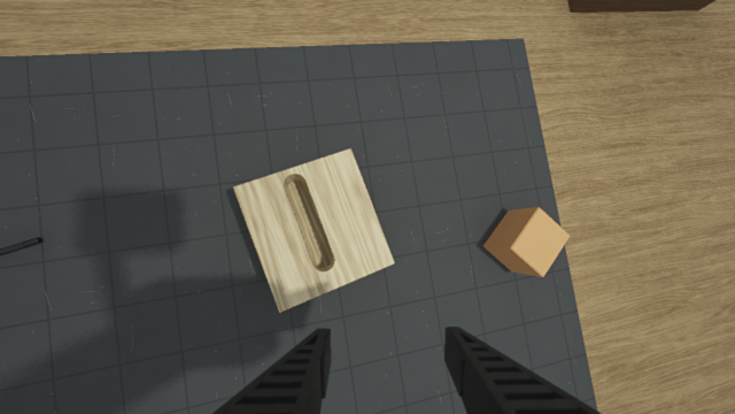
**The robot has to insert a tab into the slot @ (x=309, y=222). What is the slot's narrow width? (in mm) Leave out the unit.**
20

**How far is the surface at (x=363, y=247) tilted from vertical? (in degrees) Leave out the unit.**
90

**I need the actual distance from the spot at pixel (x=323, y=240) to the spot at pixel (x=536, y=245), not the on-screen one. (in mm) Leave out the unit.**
209

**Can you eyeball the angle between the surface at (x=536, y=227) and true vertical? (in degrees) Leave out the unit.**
90

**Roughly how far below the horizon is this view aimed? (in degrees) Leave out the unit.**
78

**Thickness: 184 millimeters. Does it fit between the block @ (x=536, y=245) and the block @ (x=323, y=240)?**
No.

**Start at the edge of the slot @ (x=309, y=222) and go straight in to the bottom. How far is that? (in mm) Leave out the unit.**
33

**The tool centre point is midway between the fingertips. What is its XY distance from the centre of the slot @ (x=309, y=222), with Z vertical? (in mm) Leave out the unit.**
69

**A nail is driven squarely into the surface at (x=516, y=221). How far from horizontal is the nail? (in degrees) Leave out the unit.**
0

